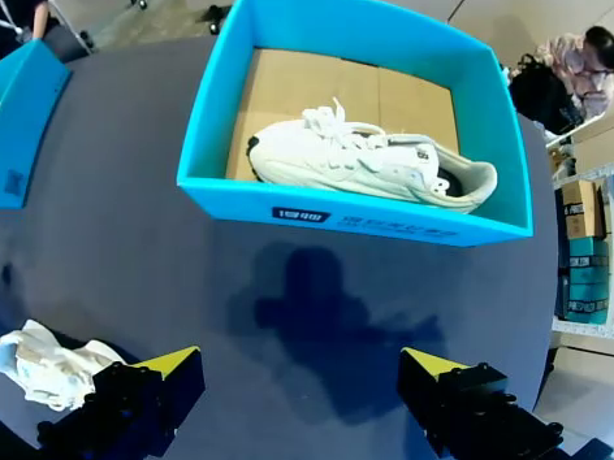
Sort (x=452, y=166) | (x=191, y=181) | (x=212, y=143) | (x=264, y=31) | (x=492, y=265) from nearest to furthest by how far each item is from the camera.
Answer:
1. (x=191, y=181)
2. (x=212, y=143)
3. (x=452, y=166)
4. (x=264, y=31)
5. (x=492, y=265)

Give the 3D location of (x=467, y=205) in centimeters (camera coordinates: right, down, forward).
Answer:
(18.7, -3.1, 28.0)

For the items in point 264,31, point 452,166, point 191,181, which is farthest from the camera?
point 264,31

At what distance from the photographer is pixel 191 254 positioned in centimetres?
32.8

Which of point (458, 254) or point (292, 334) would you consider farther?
point (458, 254)

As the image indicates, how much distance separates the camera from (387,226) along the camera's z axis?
0.294 meters

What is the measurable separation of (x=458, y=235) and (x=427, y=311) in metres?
0.124

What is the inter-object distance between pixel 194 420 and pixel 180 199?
310 mm

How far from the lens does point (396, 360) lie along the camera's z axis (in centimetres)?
33.7

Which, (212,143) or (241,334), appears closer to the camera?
(212,143)

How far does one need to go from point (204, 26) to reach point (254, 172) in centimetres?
35.2

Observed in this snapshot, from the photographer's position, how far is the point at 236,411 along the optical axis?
0.301 m

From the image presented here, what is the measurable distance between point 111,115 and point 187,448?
544 millimetres

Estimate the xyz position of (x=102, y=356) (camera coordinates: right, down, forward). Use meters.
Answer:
(-0.273, 0.162, 0.258)

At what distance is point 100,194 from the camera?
1.057 ft

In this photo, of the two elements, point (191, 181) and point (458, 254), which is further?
point (458, 254)

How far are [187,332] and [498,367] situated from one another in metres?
0.515

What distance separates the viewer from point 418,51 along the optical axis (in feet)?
1.129

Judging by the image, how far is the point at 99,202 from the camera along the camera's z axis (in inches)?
12.61

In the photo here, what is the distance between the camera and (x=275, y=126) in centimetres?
30.1

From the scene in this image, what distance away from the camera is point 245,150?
352mm

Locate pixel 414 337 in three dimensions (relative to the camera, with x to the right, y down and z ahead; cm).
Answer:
(15.3, 14.9, 34.5)

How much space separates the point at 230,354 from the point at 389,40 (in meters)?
0.506
